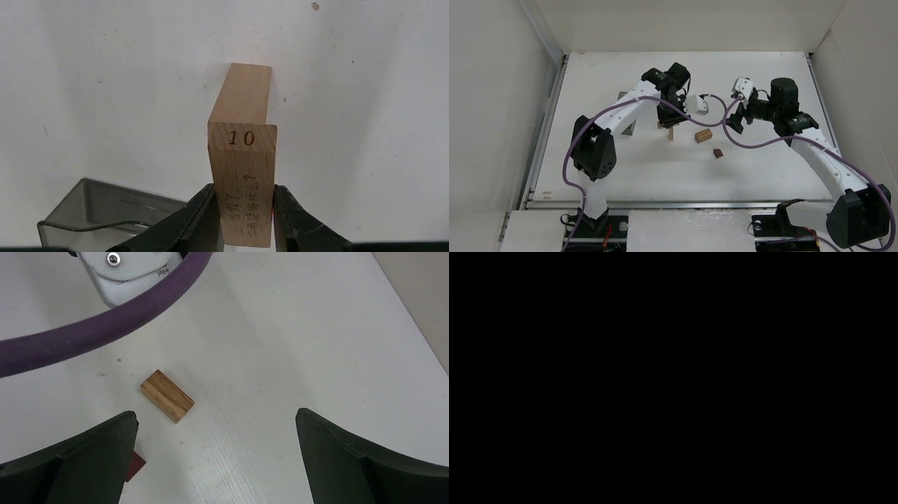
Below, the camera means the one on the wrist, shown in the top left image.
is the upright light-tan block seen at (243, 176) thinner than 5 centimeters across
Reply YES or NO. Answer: YES
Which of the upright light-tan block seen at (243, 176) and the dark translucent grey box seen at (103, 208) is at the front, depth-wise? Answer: The upright light-tan block
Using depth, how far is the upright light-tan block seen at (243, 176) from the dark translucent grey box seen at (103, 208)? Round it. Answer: About 10 inches
